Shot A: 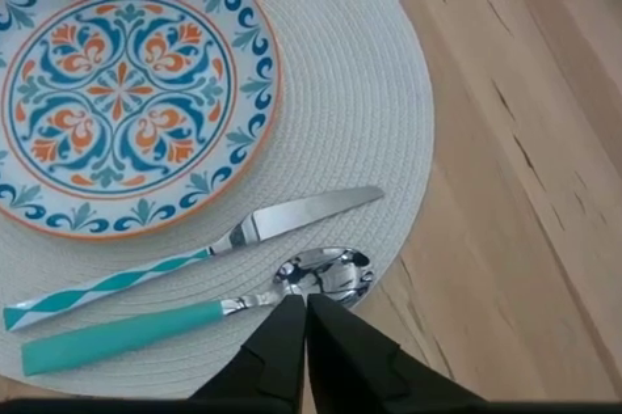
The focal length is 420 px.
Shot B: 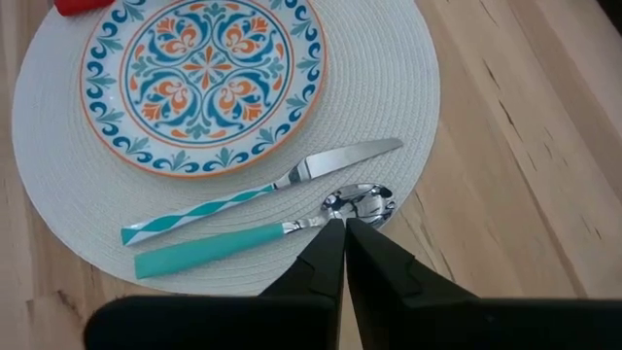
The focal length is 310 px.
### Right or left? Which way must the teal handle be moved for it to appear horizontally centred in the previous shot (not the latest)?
Right

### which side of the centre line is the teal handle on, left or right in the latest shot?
Left

